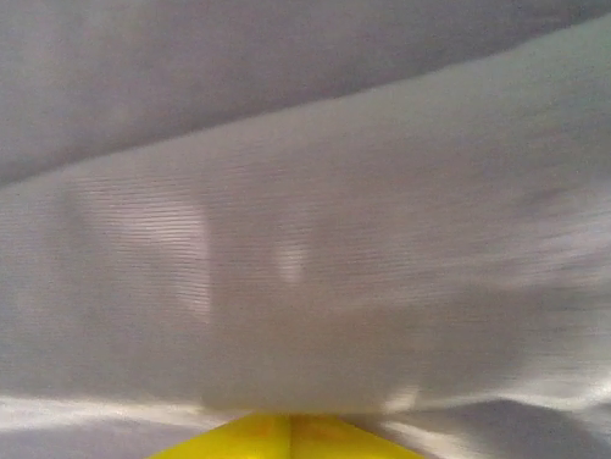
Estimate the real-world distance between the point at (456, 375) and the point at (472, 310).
Around 1.3 centimetres
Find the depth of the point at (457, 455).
Around 9.2 centimetres
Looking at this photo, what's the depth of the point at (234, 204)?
Around 8.1 centimetres
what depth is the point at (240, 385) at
Around 9.3 centimetres
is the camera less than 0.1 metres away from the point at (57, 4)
Yes
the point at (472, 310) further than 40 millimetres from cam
Yes
